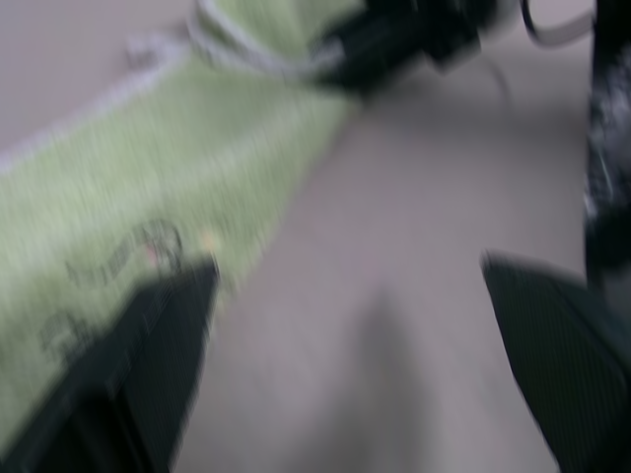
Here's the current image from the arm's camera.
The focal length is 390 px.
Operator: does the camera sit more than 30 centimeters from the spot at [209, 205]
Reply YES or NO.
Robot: NO.
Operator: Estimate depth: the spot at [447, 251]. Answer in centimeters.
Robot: 16.5 centimeters.
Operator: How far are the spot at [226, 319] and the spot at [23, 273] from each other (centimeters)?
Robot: 6.0 centimeters.
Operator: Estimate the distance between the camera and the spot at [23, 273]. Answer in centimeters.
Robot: 10.5 centimeters.
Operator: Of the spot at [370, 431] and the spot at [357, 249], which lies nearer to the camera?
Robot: The spot at [370, 431].
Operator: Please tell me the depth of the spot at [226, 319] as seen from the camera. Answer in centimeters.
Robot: 13.4 centimeters.
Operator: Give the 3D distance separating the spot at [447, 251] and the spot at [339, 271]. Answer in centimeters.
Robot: 4.9 centimeters.
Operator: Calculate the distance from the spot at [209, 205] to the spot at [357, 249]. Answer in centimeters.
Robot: 6.2 centimeters.
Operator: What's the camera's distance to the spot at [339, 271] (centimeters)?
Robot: 15.3 centimeters.
